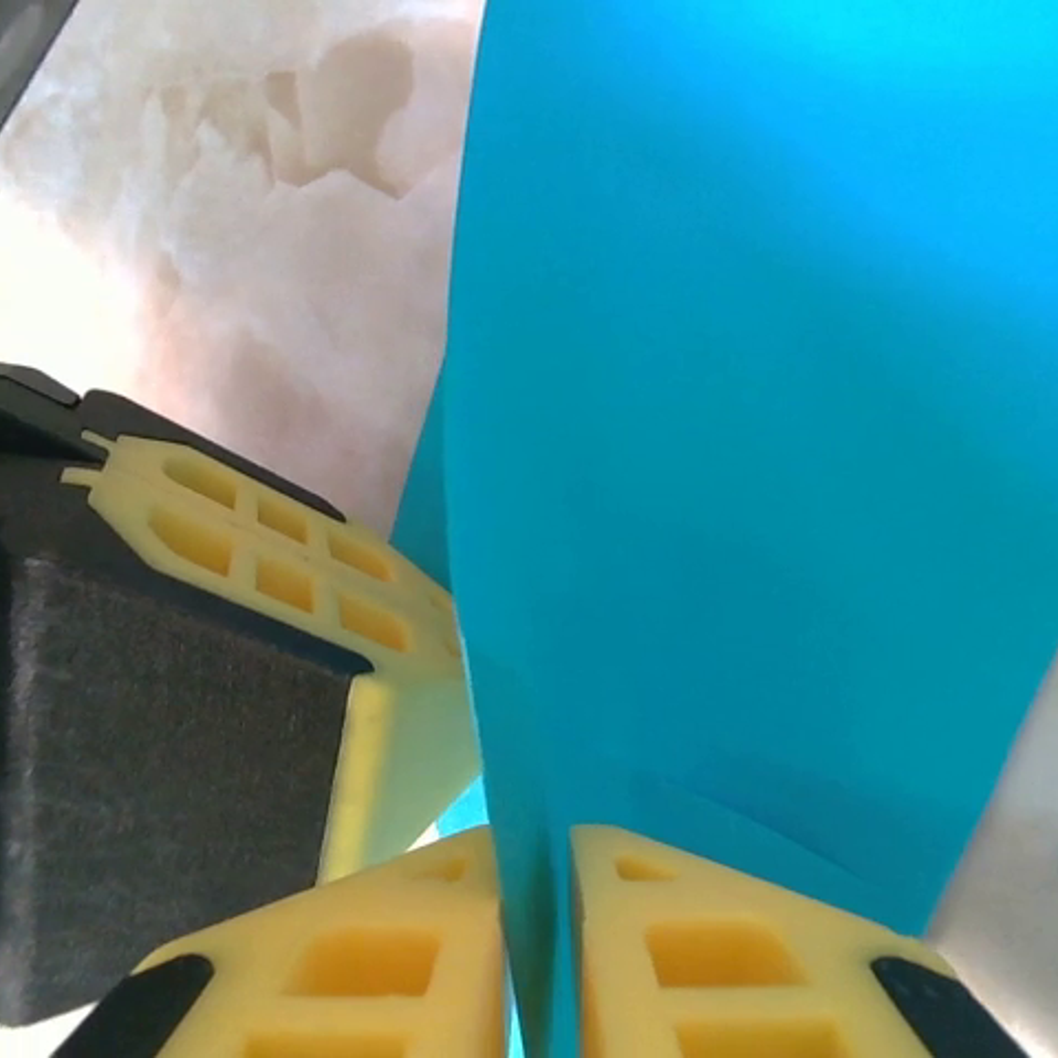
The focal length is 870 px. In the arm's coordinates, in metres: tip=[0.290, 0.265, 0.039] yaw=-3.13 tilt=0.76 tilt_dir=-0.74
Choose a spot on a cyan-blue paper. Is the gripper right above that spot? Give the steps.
Cyan-blue paper: pixel (836, 292)
Spot straight below the gripper: (662, 808)
Error right in the image ≈ 0.026 m
Error up in the image ≈ 0.065 m
Image right, in the arm's axes = (cos(yaw), sin(yaw)) = (cos(-3.13), sin(-3.13)) = (-1.000, -0.012)
Image up, in the arm's axes = (-sin(yaw), cos(yaw)) = (0.012, -1.000)
Move = error right × image right + error up × image up = 0.026 × (-1.000, -0.012) + 0.065 × (0.012, -1.000) = (-0.025, -0.065) m
Target = tip + move = (0.290, 0.265) + (-0.025, -0.065) = (0.265, 0.200) m
Length of the move = √((-0.025)² + (-0.065)²) = 0.070 m
Lined up (within 0.02 m)? 0.070 ≥ 0.02, so no
